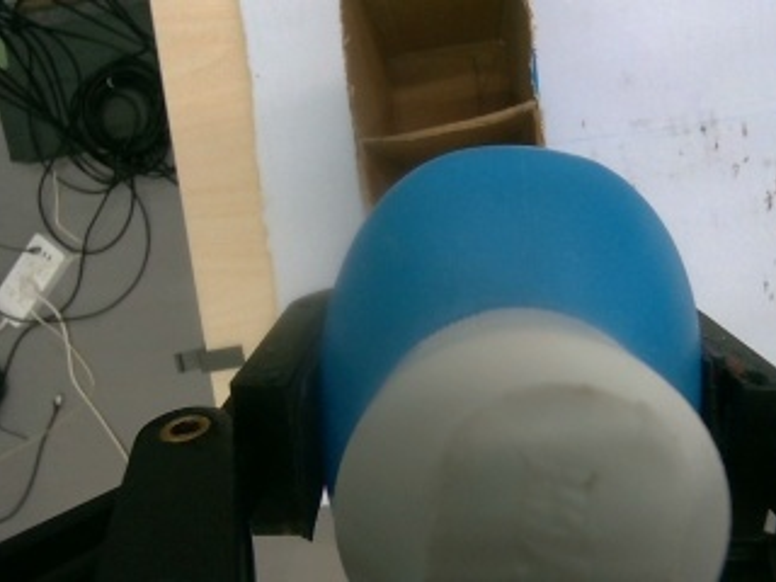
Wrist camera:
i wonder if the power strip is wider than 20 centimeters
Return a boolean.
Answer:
false
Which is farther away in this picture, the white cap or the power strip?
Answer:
the power strip
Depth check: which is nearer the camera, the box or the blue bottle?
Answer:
the blue bottle
